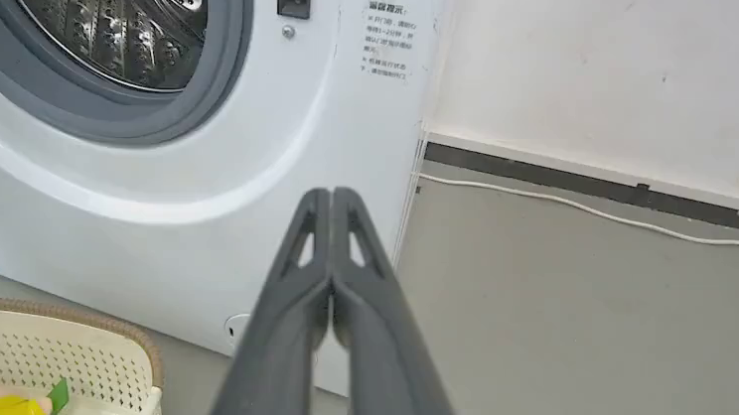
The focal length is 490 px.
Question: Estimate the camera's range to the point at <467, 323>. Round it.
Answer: 74 cm

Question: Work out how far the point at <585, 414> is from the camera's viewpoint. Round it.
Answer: 66 cm

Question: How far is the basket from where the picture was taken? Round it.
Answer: 54 cm

